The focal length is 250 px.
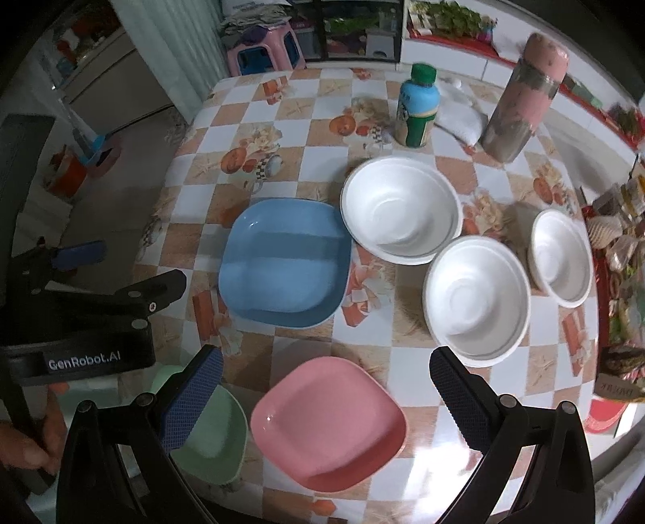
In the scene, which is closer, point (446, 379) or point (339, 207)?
point (446, 379)

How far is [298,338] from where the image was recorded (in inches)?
10.07

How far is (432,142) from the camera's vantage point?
0.306m

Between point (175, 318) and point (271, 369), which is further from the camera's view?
point (175, 318)

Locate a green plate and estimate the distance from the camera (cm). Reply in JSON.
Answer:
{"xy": [214, 435], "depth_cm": 22.7}

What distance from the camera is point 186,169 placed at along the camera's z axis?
328 millimetres

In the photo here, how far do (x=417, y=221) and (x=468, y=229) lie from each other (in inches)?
2.76

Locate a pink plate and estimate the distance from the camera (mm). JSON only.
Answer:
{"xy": [329, 423], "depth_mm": 229}

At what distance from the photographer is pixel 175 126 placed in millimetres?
1170

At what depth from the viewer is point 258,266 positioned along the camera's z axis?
27.6 cm

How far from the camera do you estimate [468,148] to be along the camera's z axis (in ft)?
0.980

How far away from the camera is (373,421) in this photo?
22.5cm

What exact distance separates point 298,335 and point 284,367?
39 millimetres

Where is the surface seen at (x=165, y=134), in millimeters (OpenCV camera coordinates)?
(-1037, -919, 1170)

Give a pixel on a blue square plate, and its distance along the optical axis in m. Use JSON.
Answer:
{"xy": [286, 262], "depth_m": 0.275}

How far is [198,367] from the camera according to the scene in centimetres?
8.5

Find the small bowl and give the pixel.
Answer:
[562, 256]

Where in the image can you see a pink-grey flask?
(522, 97)

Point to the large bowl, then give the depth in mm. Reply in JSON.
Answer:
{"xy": [401, 208], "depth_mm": 279}

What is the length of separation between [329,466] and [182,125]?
173.8cm

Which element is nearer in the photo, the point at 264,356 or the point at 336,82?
the point at 264,356

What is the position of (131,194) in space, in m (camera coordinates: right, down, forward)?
(-1.138, -0.479, 1.073)

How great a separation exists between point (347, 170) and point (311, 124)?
0.111 metres
